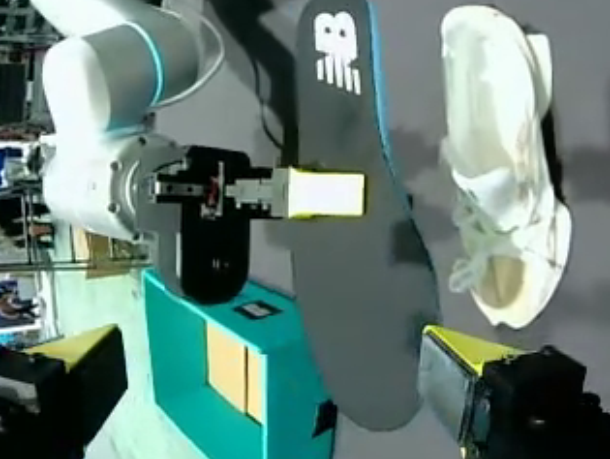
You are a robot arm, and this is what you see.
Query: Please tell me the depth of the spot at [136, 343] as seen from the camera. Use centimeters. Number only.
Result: 337.4
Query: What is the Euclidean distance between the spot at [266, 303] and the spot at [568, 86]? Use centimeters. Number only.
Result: 49.0
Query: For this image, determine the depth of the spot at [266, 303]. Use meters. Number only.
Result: 0.608
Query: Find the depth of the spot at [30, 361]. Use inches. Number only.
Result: 2.8
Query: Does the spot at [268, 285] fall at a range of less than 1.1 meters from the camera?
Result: yes
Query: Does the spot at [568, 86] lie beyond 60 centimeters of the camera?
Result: no
